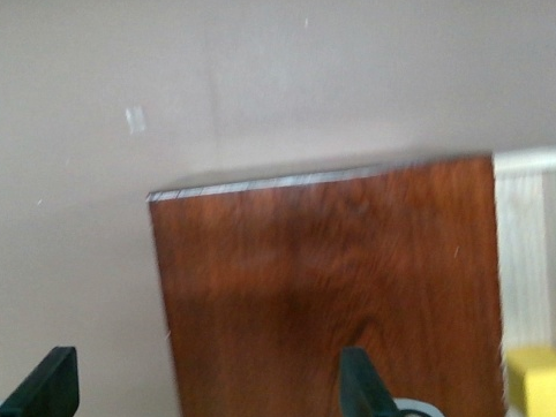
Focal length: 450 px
To touch the yellow block, the robot must shift its gripper 0.28 metres to the right, 0.12 metres down and 0.21 metres forward.
Measured left/right from the fingertips, the box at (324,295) sits 0.08 metres to the right.
Along the tool axis, the box sits beyond the tool tip by 0.17 metres.
